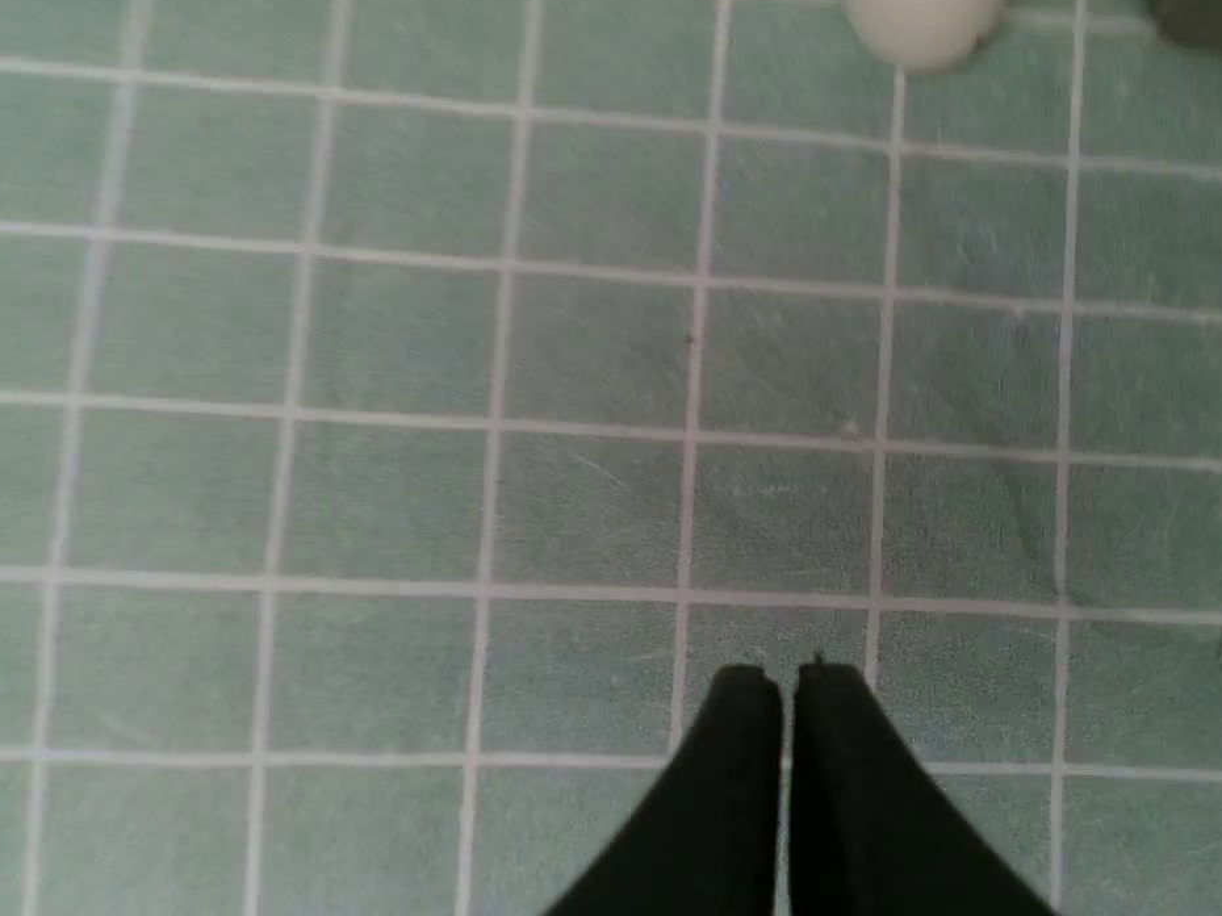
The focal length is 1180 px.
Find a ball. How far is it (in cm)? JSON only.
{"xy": [925, 16], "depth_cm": 29.1}
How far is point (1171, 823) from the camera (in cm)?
30.1
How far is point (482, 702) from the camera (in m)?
0.280
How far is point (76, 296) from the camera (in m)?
0.277
